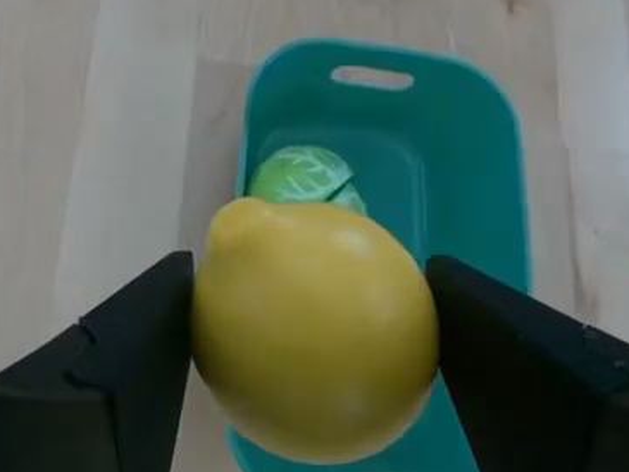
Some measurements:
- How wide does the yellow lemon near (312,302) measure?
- 4.0 cm
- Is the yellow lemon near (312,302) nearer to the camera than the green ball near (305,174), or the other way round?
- The yellow lemon
